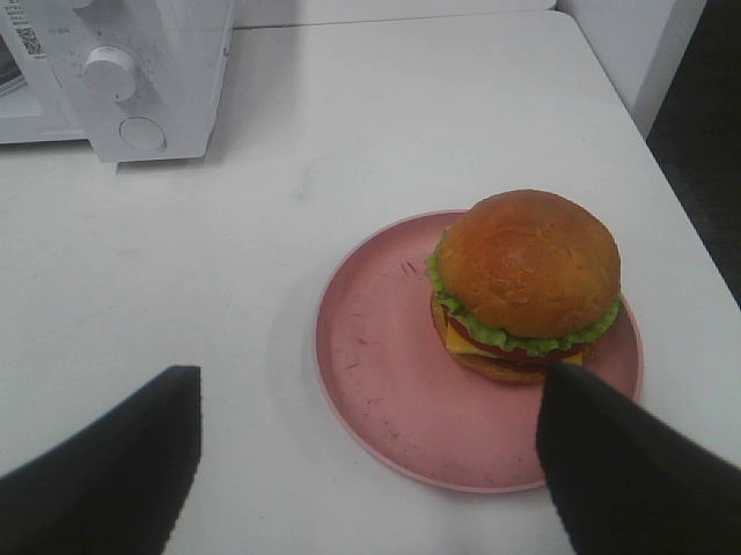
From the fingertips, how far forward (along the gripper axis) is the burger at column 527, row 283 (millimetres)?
about 189 mm
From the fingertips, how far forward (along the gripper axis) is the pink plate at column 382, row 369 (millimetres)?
about 229 mm
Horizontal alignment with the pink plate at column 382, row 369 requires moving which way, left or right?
right
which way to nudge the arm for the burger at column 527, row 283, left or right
right
